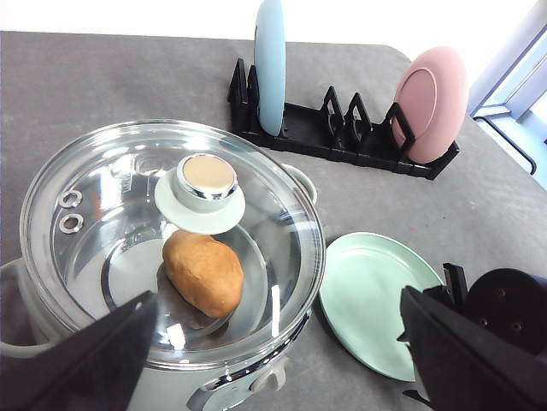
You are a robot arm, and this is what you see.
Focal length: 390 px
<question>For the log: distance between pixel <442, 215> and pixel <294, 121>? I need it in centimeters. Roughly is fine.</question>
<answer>approx. 32 cm</answer>
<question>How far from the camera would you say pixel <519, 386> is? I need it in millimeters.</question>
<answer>approx. 73 mm</answer>
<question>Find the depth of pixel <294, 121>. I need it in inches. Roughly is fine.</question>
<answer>approx. 28 in</answer>
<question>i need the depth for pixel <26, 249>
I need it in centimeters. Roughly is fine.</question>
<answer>approx. 27 cm</answer>
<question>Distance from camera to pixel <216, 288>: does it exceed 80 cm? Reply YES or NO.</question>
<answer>NO</answer>
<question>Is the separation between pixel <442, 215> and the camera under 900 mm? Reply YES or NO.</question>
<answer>YES</answer>
